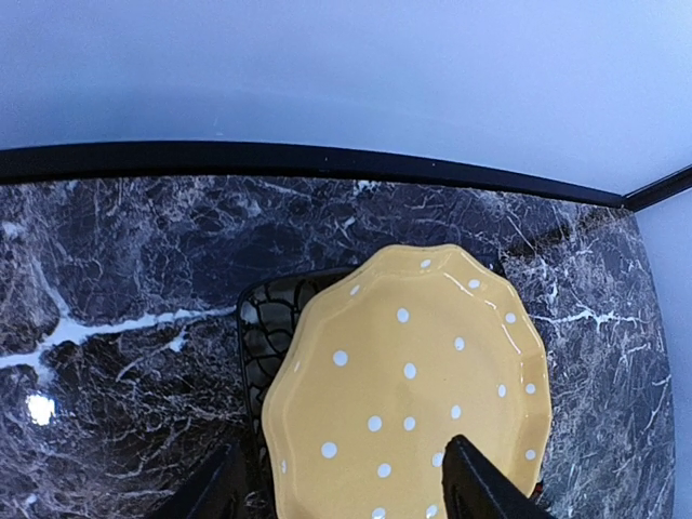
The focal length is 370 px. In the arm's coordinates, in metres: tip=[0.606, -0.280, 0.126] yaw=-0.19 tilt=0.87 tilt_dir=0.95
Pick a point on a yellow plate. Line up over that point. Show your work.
Yellow plate: at (418, 351)
Where the gripper would land: (282, 435)
Error right in the picture ~ 0.080 m
Error up in the picture ~ 0.039 m
Picture right, in the arm's axes = (cos(yaw), sin(yaw)) = (cos(-0.19), sin(-0.19)) = (0.982, -0.189)
Picture up, in the arm's axes = (-sin(yaw), cos(yaw)) = (0.189, 0.982)
Move = error right * picture right + error up * picture up = 0.080 * (0.982, -0.189) + 0.039 * (0.189, 0.982) = (0.086, 0.023) m
Target = tip + move = (0.606, -0.280) + (0.086, 0.023) = (0.692, -0.257) m
Distance to move = sqrt(0.086**2 + 0.023**2) = 0.089 m
Lined up before the move (within 0.02 m)? 0.089 >= 0.02, so no
